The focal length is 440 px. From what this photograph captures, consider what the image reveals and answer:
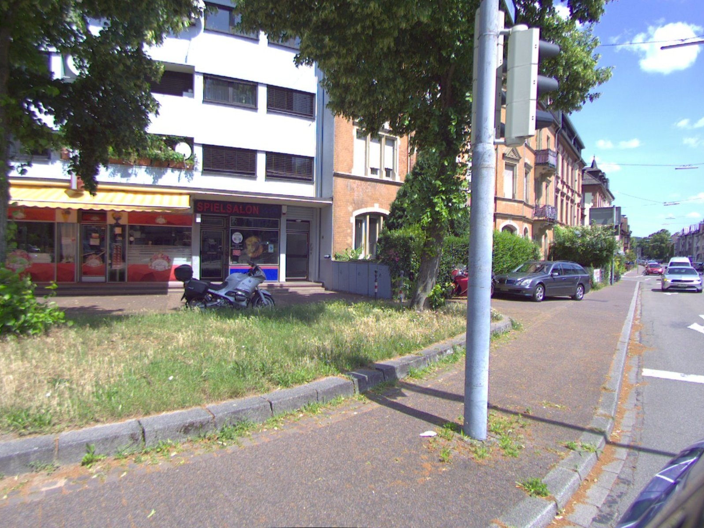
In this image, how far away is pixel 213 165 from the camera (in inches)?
652

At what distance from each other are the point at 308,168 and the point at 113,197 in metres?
8.21

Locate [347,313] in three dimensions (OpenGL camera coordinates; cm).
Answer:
(-9, -92, -860)

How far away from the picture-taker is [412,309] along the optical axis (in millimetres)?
9177

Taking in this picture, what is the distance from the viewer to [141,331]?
245 inches

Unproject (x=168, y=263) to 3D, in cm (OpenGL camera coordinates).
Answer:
(-696, 1, -1604)

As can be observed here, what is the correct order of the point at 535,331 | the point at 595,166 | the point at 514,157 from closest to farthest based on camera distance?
1. the point at 535,331
2. the point at 514,157
3. the point at 595,166

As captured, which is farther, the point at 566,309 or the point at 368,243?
the point at 368,243

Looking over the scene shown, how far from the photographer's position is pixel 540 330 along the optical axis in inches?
368

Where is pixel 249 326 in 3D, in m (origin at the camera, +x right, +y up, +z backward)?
(-1.57, -0.91, -6.56)

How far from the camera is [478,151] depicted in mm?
3570

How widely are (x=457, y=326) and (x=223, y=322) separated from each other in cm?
403

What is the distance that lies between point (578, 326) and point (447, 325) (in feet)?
13.5

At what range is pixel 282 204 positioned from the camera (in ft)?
58.3

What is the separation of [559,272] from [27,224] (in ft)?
69.8

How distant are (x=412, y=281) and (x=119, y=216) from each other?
37.2ft

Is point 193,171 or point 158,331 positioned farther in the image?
point 193,171

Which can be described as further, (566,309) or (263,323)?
(566,309)

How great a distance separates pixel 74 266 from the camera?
48.9ft

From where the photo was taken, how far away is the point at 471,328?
25.8 feet

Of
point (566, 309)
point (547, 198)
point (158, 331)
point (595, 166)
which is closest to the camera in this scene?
point (158, 331)

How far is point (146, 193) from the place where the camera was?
1472 cm

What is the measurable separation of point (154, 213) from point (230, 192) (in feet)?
9.79
